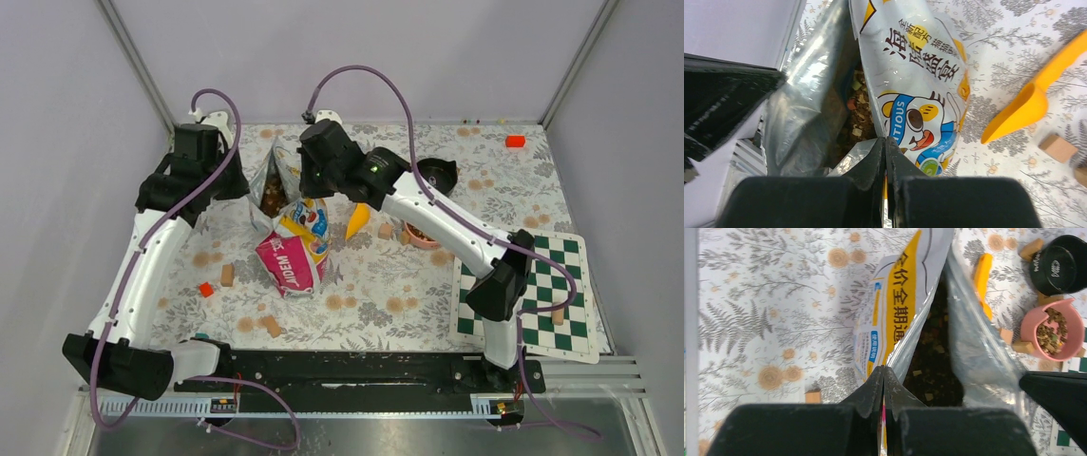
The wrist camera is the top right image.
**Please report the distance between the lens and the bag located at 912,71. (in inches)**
Roughly 6.9 inches

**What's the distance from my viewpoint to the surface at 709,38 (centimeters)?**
Roughly 44.5 centimeters

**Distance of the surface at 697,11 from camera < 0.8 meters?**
Yes

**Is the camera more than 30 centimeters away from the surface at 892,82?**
No

